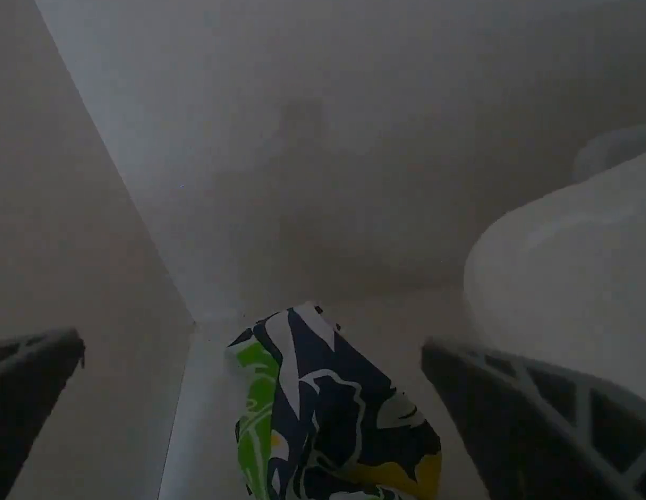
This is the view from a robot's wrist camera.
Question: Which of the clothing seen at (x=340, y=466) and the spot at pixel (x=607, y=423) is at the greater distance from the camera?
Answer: the clothing seen at (x=340, y=466)

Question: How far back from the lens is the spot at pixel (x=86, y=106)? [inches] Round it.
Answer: Looks like 16 inches.

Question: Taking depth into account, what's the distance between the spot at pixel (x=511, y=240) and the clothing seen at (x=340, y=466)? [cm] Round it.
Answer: Just about 17 centimetres.

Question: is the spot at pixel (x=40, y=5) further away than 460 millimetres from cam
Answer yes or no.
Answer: No

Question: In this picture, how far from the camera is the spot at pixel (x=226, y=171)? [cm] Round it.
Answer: 46 centimetres or so.

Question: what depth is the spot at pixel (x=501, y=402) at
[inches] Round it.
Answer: Its depth is about 4 inches.

